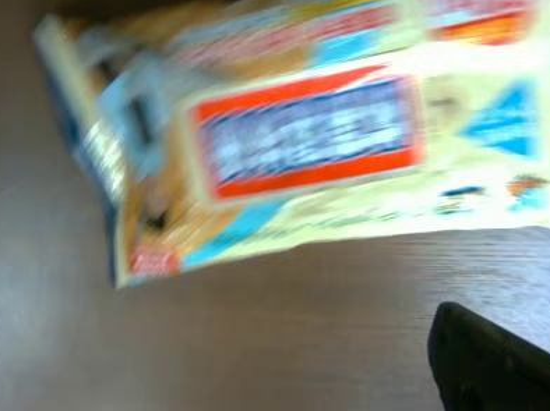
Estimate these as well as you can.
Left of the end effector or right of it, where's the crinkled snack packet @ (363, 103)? Going by the photo, right.
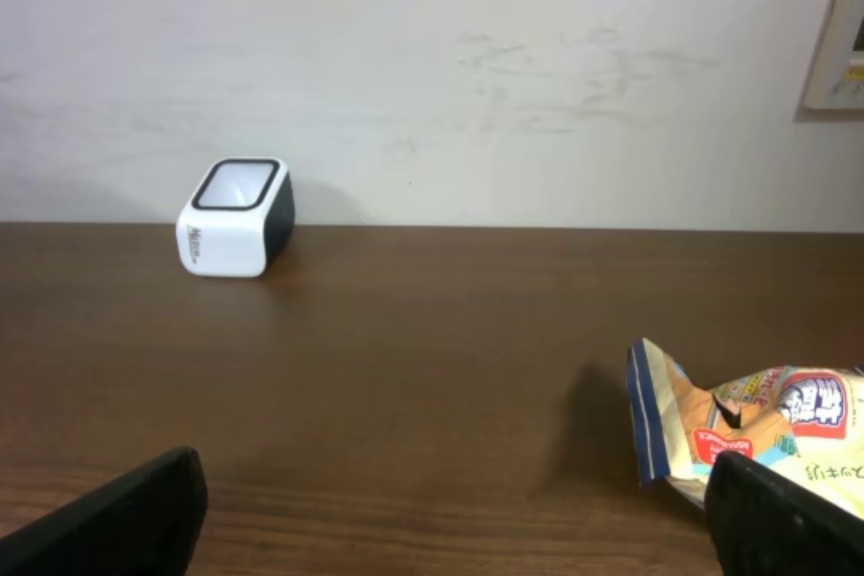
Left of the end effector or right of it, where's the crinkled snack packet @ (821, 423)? Going by the photo, right.
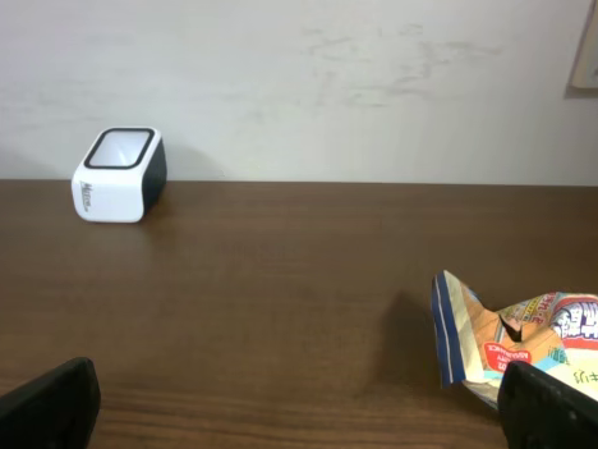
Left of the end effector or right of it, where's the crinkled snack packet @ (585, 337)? Going by the photo, right.
